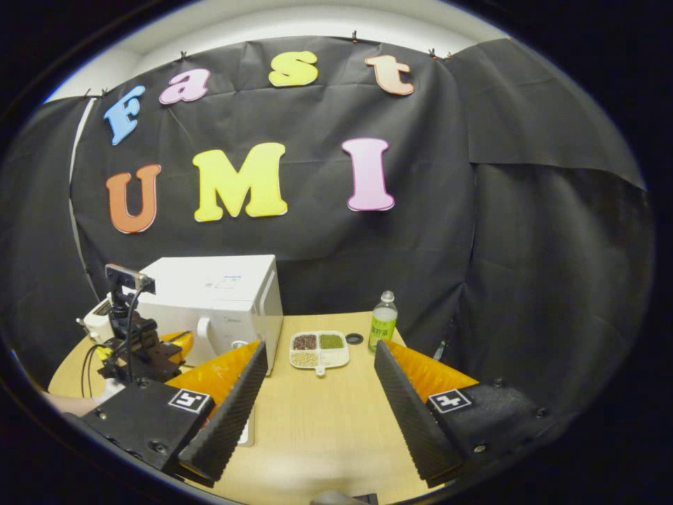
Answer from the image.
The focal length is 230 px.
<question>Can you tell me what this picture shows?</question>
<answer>A gripper's two jaws reach over a light wooden table holding a white microwave, a divided dish and a bottle, with colourful letters on a black cloth backdrop behind.</answer>
<question>Please report the distance between the lens and the microwave seen at x=214, y=294.</question>
<answer>Maybe 40.7 centimetres.</answer>
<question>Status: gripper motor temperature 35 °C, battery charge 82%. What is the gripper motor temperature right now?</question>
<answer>35 °C</answer>
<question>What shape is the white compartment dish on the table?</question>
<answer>It is roughly square with rounded corners and a small tab at the front.</answer>
<question>In terms of distance to the camera, which is greater: pixel x=226, y=313 or pixel x=319, y=370?</question>
<answer>Pixel x=319, y=370, I'd say.</answer>
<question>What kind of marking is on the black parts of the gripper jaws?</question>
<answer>Each one has a square black-and-white marker tag on it.</answer>
<question>Find the depth of pixel x=417, y=101.</question>
<answer>Estimated at 65.7 centimetres.</answer>
<question>how about pixel x=361, y=130, is it farther than 170 centimetres from the camera
Reply YES or NO.</question>
<answer>NO</answer>
